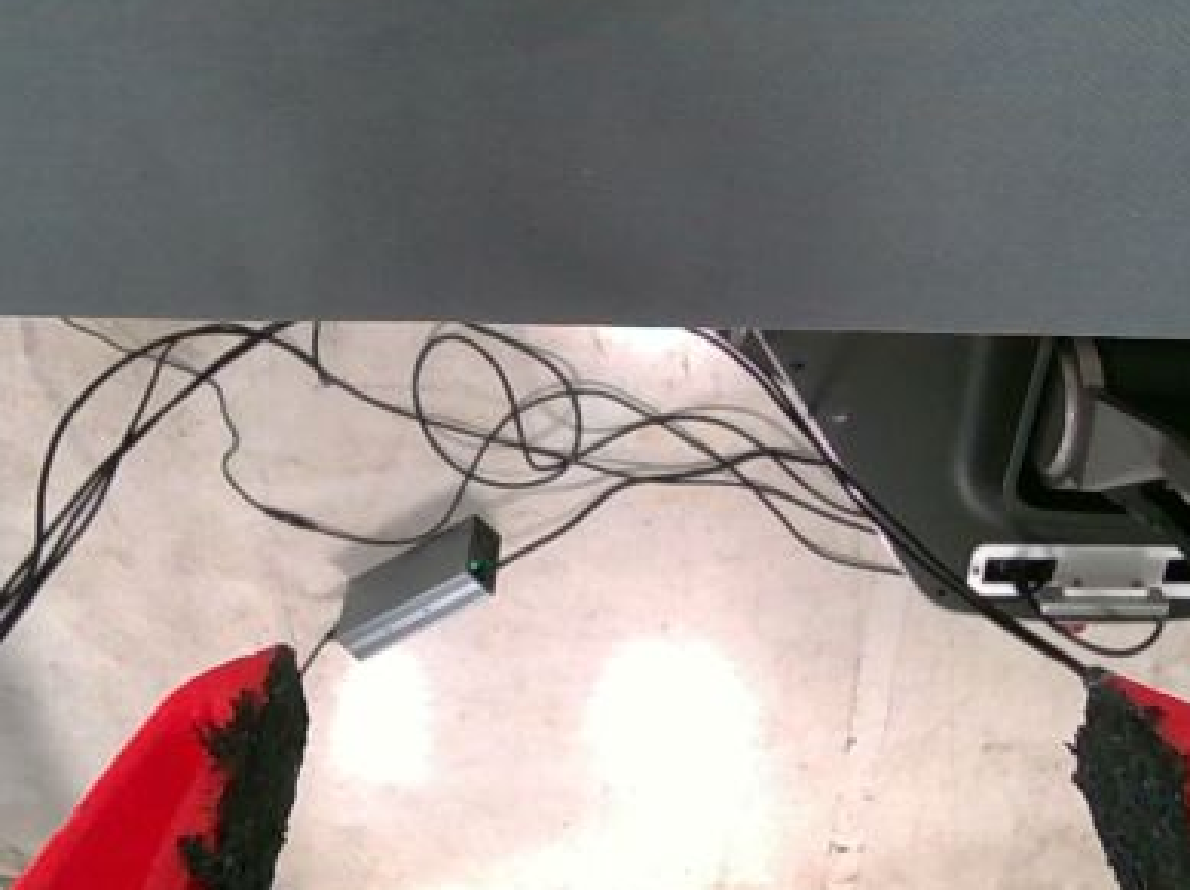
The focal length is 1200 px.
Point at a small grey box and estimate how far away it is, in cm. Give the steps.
Location: (417, 591)
Edge pixels: (332, 631), (500, 543)
Span in pixels = sqrt((500 - 332)^2 + (631 - 543)^2) = 190 px
Physical span ≈ 22.4 cm
Distance = focal length * physical span / span in pixels = 1200 * 22.4 / 190 = 141.5 cm
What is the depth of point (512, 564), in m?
1.469
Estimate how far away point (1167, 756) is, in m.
0.083
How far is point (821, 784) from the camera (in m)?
1.710
